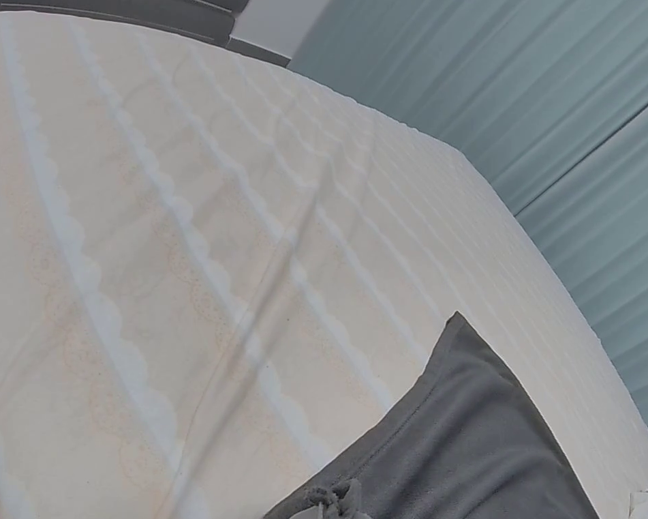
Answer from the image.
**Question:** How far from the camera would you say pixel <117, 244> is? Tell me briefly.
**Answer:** Somewhere near 19 cm.

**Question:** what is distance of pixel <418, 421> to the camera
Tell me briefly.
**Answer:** Estimated at 22 cm.

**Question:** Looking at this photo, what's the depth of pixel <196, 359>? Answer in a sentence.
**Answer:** I'd say 18 cm.

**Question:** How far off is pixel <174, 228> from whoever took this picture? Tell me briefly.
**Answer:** 23 cm, roughly.

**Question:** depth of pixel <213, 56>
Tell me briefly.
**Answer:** Roughly 47 cm from the viewpoint.

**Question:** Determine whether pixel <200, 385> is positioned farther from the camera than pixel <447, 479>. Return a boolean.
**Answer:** False

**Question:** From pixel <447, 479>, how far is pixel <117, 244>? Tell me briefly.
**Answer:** Just about 26 cm.

